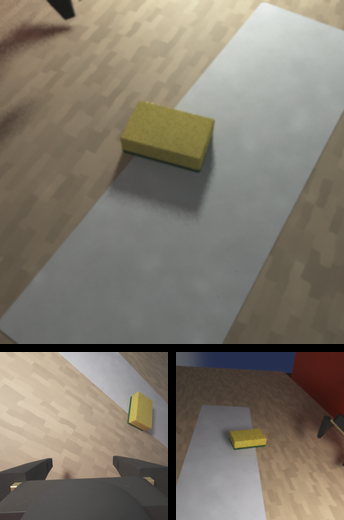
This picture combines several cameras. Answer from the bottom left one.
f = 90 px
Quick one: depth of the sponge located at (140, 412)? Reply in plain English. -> From the viewpoint of this photo, the sponge located at (140, 412) is 0.267 meters away.
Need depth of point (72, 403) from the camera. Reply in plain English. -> Point (72, 403) is at a depth of 0.223 meters.
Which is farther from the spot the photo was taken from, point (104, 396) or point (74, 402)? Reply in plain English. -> Of point (104, 396) and point (74, 402), the one sitting further away is point (104, 396).
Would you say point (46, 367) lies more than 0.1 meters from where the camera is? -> yes
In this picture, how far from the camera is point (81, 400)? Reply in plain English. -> The range from the camera to point (81, 400) is 0.234 meters.
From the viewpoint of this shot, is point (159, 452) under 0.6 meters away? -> yes
